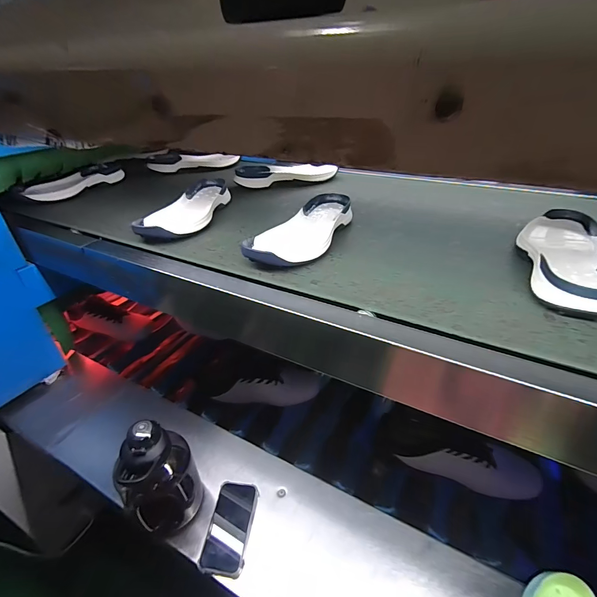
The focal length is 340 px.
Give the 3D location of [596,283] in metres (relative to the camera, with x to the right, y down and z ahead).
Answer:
(0.412, -0.020, 0.474)

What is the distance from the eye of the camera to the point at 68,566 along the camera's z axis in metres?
1.265

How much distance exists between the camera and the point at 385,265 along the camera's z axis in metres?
0.588

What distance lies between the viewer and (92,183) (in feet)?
3.359

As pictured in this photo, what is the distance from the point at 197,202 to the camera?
0.809 meters

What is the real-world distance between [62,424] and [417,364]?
2.939ft

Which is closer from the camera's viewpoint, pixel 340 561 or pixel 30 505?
pixel 340 561

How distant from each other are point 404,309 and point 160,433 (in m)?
0.446

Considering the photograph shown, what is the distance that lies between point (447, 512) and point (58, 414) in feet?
3.127

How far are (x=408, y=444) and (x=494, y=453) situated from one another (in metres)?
0.178

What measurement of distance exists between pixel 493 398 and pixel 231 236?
68.0cm

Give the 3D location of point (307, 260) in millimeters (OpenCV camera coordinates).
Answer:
(16, -65, 581)

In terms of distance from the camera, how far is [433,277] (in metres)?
0.546

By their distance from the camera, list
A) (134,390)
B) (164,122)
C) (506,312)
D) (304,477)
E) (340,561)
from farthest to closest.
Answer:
(134,390) → (304,477) → (340,561) → (506,312) → (164,122)

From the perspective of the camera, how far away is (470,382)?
30.86 inches

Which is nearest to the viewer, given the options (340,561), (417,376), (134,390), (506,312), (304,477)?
(506,312)

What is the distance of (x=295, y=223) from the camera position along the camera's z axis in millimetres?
670

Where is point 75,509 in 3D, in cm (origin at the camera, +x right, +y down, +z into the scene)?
(-74.8, 71.0, 109.1)

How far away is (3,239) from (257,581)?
917mm

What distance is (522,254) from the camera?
58.4 cm

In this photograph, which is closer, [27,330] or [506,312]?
[506,312]

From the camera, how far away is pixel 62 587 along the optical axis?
1.241m
